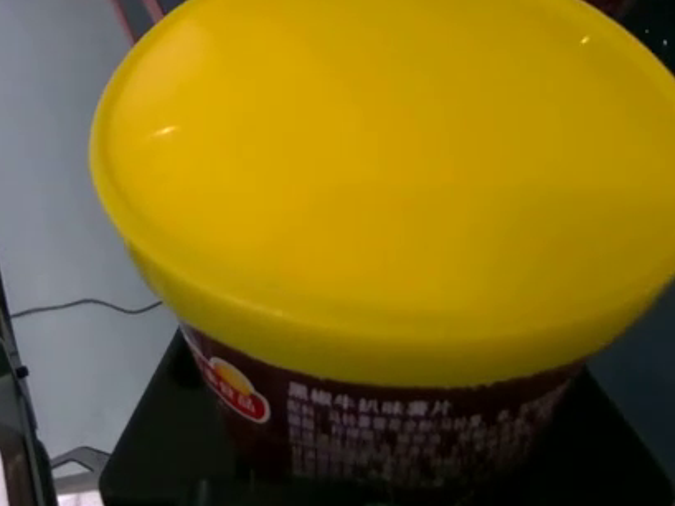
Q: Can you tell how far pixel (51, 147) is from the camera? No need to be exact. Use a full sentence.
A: Looking through the camera, pixel (51, 147) is about 1.7 m away.
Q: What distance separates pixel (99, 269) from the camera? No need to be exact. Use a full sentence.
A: Relative to the camera, pixel (99, 269) sits at a depth of 1.4 m.
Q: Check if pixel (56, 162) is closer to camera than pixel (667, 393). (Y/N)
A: N
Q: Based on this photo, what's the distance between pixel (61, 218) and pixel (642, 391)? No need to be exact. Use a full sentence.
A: Measured point to point, pixel (61, 218) and pixel (642, 391) are 1.6 m apart.
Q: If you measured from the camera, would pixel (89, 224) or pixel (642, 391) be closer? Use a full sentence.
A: Comparing how far pixel (89, 224) and pixel (642, 391) are from the camera, the nearer is pixel (642, 391).
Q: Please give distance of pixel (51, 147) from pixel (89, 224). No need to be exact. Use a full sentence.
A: A straight line from pixel (51, 147) to pixel (89, 224) would be 0.4 m long.
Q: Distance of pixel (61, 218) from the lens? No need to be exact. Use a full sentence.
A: Relative to the camera, pixel (61, 218) sits at a depth of 1.5 m.
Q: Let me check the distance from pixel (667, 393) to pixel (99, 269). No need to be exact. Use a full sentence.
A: A straight line from pixel (667, 393) to pixel (99, 269) would be 1.4 m long.
